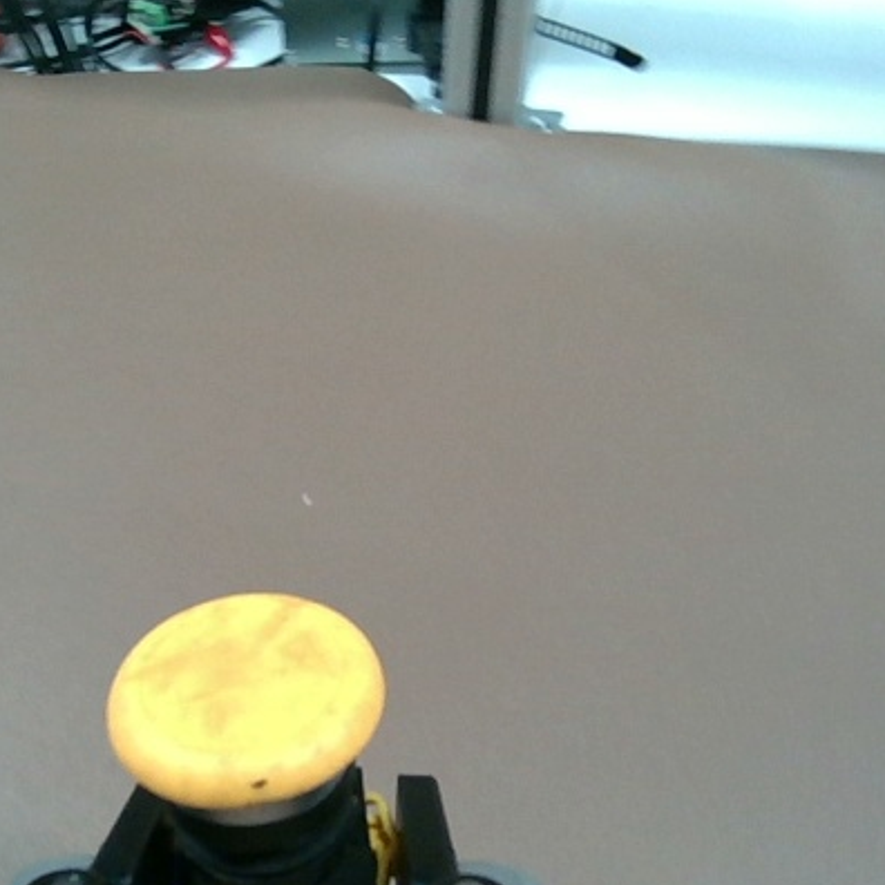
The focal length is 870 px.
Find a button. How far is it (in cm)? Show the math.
Pixel: (249, 698)
Opposite edges: (124, 763), (368, 641)
Size in the image = √((368 - 124)² + (763 - 641)²) = 273 px
Physical size ≈ 3.7 cm
Distance = focal length · physical size / size in the image = 870 · 3.7 / 273 = 11.8 cm
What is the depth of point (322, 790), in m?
0.119
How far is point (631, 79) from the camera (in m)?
0.505
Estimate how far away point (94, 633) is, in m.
0.265
